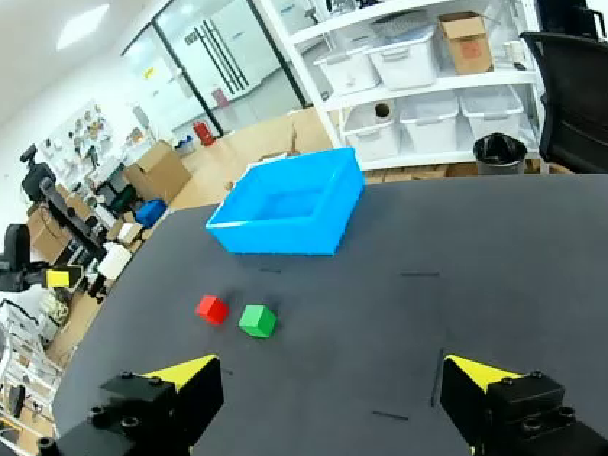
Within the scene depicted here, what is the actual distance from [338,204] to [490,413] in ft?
1.23

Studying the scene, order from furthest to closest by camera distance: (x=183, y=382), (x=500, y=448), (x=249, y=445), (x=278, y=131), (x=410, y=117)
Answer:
(x=278, y=131)
(x=410, y=117)
(x=249, y=445)
(x=183, y=382)
(x=500, y=448)

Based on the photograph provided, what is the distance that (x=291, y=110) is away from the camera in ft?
12.16

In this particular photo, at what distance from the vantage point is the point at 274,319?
0.37 meters

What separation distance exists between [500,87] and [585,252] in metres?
1.46

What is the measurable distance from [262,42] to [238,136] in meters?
1.23

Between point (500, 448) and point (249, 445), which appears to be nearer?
point (500, 448)

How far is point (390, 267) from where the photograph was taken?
0.35 m

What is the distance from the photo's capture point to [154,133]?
14.329 ft

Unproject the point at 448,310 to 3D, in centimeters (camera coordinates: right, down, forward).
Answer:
(14.4, 8.3, 27.7)

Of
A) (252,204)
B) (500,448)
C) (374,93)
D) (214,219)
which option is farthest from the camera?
(374,93)

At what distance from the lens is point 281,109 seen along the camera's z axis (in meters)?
3.75

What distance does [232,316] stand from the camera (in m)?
0.42

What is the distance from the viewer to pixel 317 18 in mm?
1341

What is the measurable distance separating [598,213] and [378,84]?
4.342 ft

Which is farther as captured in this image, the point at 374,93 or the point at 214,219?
the point at 374,93

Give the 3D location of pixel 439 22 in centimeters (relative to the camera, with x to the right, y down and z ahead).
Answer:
(52.8, -89.1, 98.8)

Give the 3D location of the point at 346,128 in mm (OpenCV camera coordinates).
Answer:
(229, -568, 1659)

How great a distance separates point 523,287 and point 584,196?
0.18m

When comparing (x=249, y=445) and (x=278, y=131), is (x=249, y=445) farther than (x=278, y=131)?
No

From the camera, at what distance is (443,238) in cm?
34.6

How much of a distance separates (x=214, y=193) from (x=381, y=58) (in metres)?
1.93

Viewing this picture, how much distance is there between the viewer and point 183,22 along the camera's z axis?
320.0cm
